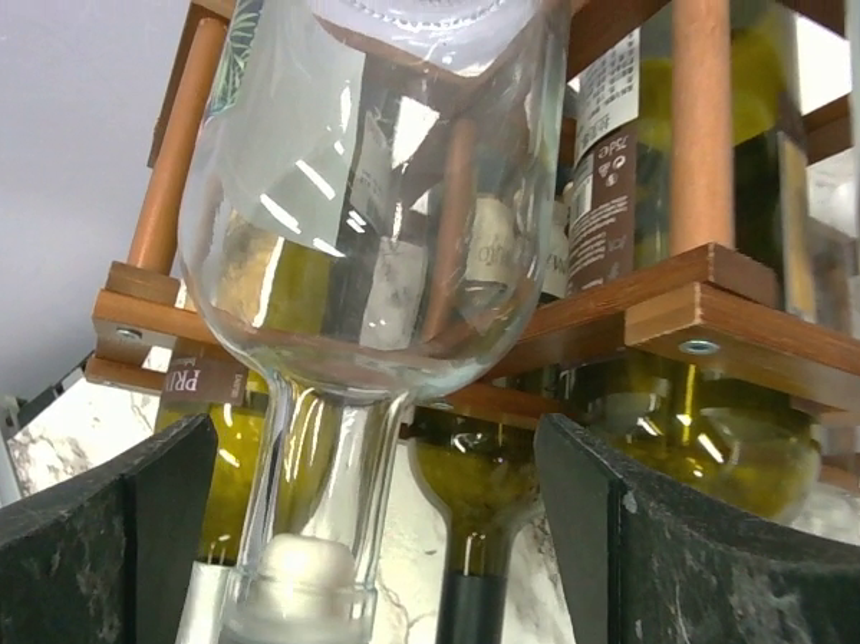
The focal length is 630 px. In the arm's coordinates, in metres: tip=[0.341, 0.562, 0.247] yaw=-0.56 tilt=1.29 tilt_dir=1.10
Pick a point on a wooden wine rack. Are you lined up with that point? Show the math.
Wooden wine rack: at (694, 300)
Spot straight below the gripper: (378, 427)
Error right in the picture ≈ 0.071 m
Error up in the picture ≈ 0.013 m
Picture right, in the arm's axes = (cos(yaw), sin(yaw)) = (cos(-0.56), sin(-0.56)) = (0.847, -0.531)
Picture up, in the arm's axes = (-sin(yaw), cos(yaw)) = (0.531, 0.847)
Move = error right * picture right + error up * picture up = 0.071 * (0.847, -0.531) + 0.013 * (0.531, 0.847) = (0.067, -0.027) m
Goal = tip + move = (0.341, 0.562) + (0.067, -0.027) = (0.408, 0.535) m
Length of the move = sqrt(0.067^2 + (-0.027)^2) = 0.072 m
Lined up (within 0.02 m)? 0.072 >= 0.02, so no
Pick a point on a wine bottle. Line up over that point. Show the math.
Wine bottle: at (707, 426)
Spot straight below the gripper: (378, 427)
Error right in the picture ≈ 0.077 m
Error up in the picture ≈ 0.005 m
Picture right, in the arm's axes = (cos(yaw), sin(yaw)) = (cos(-0.56), sin(-0.56)) = (0.847, -0.531)
Picture up, in the arm's axes = (-sin(yaw), cos(yaw)) = (0.531, 0.847)
Move = error right * picture right + error up * picture up = 0.077 * (0.847, -0.531) + 0.005 * (0.531, 0.847) = (0.068, -0.037) m
Goal = tip + move = (0.341, 0.562) + (0.068, -0.037) = (0.409, 0.525) m
Length of the move = sqrt(0.068^2 + (-0.037)^2) = 0.077 m
Lined up already (within 0.02 m)? 0.077 >= 0.02, so no
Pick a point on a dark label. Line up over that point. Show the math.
Dark label: at (605, 175)
Spot straight below the gripper: (378, 427)
Error right in the picture ≈ 0.062 m
Error up in the picture ≈ 0.086 m
Picture right, in the arm's axes = (cos(yaw), sin(yaw)) = (cos(-0.56), sin(-0.56)) = (0.847, -0.531)
Picture up, in the arm's axes = (-sin(yaw), cos(yaw)) = (0.531, 0.847)
Move = error right * picture right + error up * picture up = 0.062 * (0.847, -0.531) + 0.086 * (0.531, 0.847) = (0.098, 0.040) m
Goal = tip + move = (0.341, 0.562) + (0.098, 0.040) = (0.439, 0.602) m
Length of the move = sqrt(0.098^2 + 0.040^2) = 0.106 m
Lined up already (within 0.02 m)? 0.106 >= 0.02, so no
